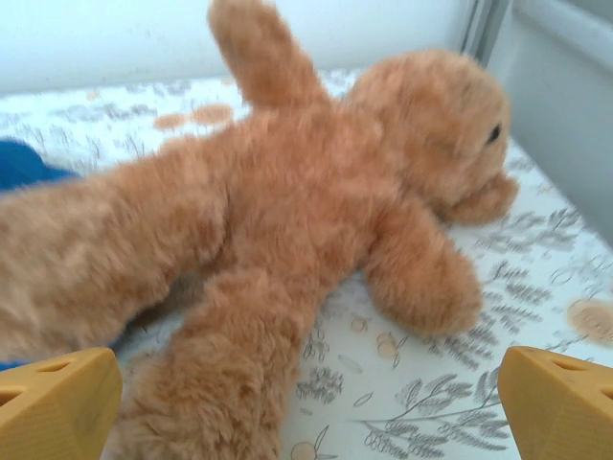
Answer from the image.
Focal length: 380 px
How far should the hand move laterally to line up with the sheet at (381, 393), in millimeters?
36 millimeters to the right.
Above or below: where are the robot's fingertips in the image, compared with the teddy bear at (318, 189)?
Below.
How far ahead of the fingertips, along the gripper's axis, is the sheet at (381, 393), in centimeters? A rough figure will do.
6 centimeters.
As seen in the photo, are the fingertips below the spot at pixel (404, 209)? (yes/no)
Yes.
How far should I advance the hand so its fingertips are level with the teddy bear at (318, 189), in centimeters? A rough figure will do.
11 centimeters.
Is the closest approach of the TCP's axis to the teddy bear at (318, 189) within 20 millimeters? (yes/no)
Yes.
